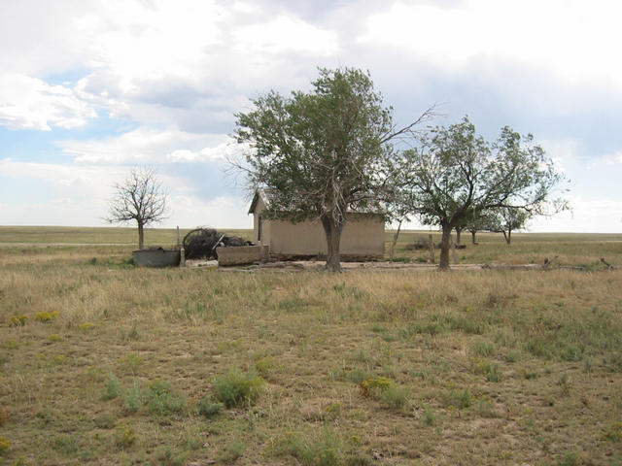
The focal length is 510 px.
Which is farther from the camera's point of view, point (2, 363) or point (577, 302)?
point (577, 302)

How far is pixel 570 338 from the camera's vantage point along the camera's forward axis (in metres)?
8.64

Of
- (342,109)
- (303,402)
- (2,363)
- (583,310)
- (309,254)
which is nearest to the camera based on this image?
(303,402)

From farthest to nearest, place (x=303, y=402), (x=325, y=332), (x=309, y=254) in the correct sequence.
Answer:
(x=309, y=254) > (x=325, y=332) > (x=303, y=402)

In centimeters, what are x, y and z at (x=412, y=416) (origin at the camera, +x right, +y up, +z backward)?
(110, -198, -552)

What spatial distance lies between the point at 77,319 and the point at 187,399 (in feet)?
17.3

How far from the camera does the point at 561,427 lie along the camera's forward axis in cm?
524

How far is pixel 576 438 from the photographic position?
4934mm

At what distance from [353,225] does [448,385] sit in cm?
2071

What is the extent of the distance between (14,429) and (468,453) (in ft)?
14.7

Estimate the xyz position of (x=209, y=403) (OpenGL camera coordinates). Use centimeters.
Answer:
(-112, -188, -563)

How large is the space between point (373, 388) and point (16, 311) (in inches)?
341

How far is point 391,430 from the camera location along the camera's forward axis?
5.10 meters

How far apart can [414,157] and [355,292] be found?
362 inches

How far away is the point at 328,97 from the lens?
1853 cm

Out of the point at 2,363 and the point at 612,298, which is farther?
the point at 612,298

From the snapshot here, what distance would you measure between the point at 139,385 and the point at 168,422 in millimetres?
1176

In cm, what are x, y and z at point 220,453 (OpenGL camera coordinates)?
(-83, -201, -463)

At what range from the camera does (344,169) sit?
63.1 feet

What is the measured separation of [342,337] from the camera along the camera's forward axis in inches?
352

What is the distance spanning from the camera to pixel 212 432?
5.12 m

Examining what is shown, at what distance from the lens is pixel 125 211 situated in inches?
1336

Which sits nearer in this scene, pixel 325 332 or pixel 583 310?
pixel 325 332
